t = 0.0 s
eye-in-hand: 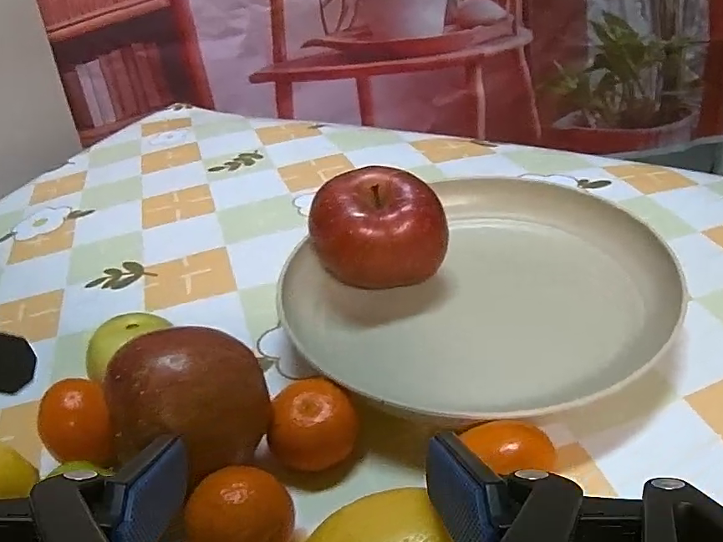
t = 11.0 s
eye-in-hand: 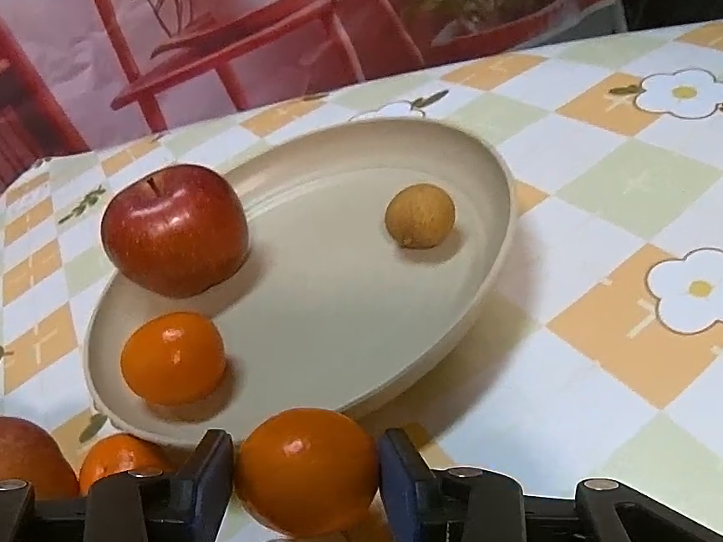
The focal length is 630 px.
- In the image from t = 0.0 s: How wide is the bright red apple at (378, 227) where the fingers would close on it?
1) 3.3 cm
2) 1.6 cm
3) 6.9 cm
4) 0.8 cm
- 3)
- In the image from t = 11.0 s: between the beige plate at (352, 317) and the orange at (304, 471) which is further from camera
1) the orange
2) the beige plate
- 2)
